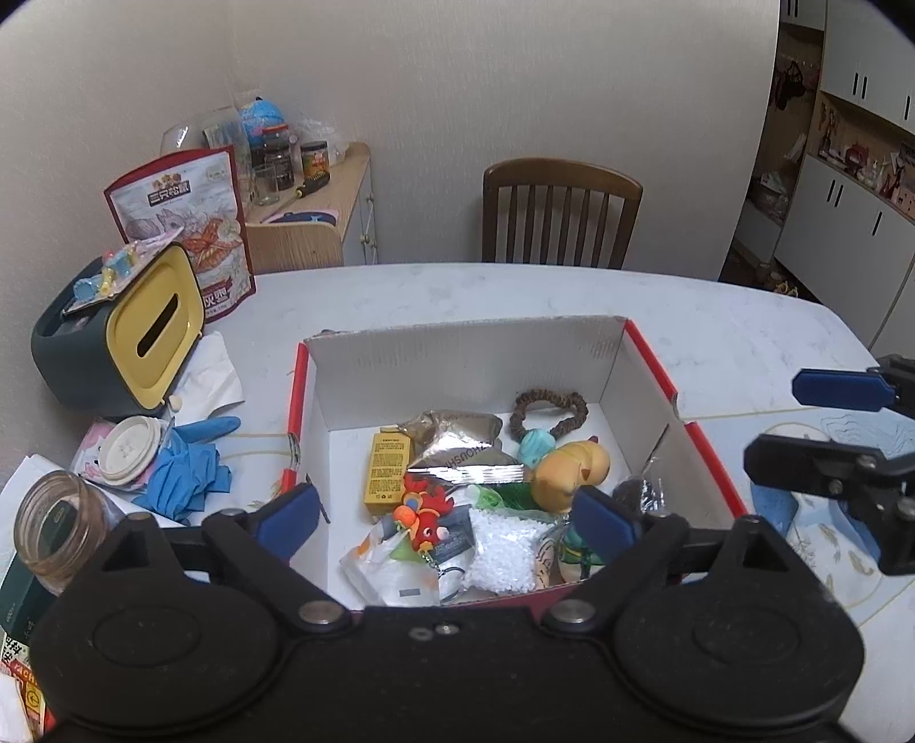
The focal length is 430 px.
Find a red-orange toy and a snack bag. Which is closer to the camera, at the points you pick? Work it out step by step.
Red-orange toy: at (421, 509), depth ≈ 26.6 cm
Snack bag: at (189, 189), depth ≈ 39.9 cm
Compare the depths: 26.6 < 39.9
Closer: red-orange toy
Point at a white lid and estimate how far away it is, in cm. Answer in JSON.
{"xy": [128, 450], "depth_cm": 33.0}
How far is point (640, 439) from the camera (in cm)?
34.3
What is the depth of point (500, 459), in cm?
31.0
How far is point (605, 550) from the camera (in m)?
0.116
